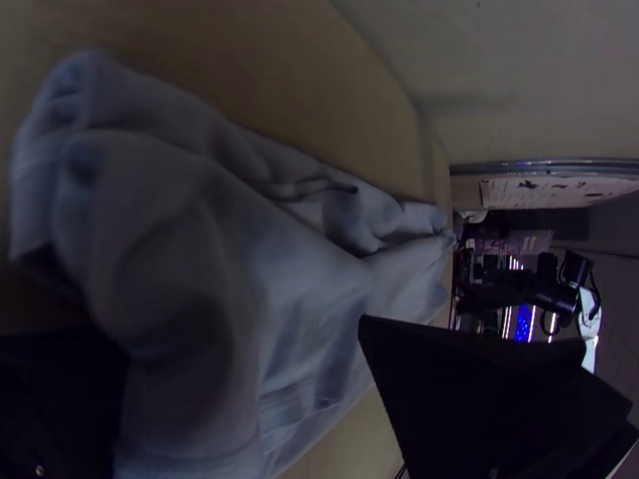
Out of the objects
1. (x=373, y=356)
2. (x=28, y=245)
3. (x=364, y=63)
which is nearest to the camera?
(x=28, y=245)

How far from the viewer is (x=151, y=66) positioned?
3.50 inches

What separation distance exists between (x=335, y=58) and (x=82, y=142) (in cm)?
21.3

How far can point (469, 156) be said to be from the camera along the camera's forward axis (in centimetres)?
83.7

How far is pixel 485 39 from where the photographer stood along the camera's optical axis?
29.2cm

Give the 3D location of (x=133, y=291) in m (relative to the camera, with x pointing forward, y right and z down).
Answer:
(0.067, -0.047, 0.013)

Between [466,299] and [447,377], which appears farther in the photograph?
[466,299]

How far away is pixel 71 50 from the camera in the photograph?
0.199 ft

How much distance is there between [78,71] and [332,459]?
0.32m

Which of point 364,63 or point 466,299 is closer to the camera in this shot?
point 364,63

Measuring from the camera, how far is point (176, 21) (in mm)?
95

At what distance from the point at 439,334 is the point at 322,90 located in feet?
0.59

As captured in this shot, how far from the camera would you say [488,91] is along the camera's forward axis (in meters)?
0.43

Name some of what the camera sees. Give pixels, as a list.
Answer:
- shirt [216,231]

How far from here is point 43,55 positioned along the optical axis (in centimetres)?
5.3

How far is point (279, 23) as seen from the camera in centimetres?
15.5

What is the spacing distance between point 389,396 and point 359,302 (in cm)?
9.0

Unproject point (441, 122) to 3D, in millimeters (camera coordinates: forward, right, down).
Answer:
(594, 272, -248)
